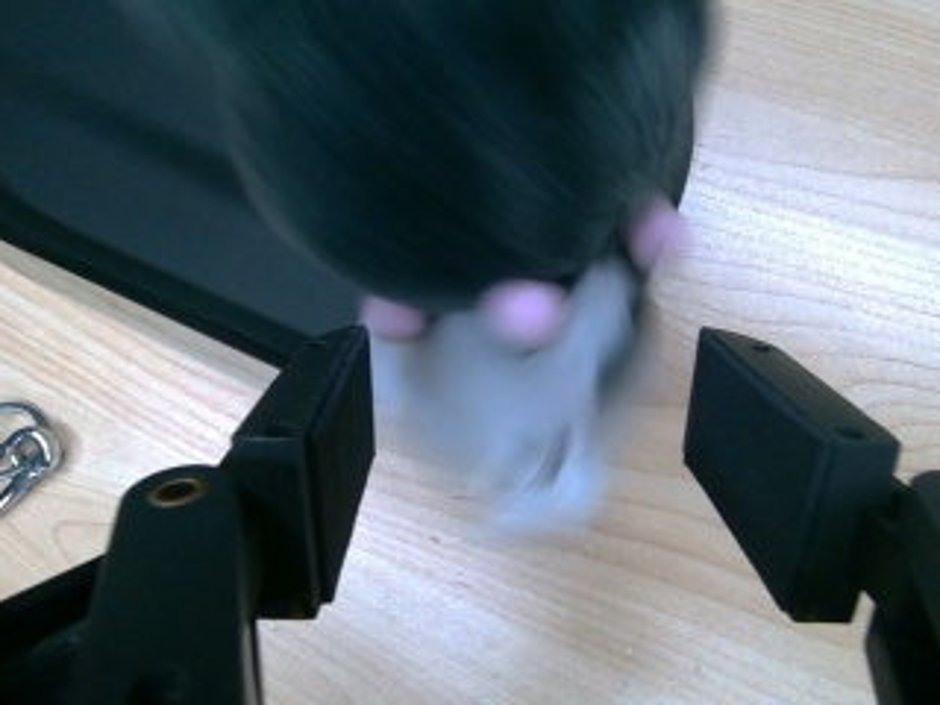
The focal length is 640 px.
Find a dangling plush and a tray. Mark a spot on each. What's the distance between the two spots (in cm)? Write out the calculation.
Dangling plush: at (503, 221), depth ~ 9.8 cm
Tray: at (45, 163), depth ~ 24.1 cm
Difference across the image ~ 17.6 cm
Depth difference = 24.1 - 9.8 = 14.3 cm
Distance = sqrt(difference across the image**2 + depth difference**2) = sqrt(17.6**2 + 14.3**2) = 22.7 cm
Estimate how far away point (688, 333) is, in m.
0.197
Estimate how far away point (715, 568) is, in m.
0.190
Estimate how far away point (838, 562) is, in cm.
7.8
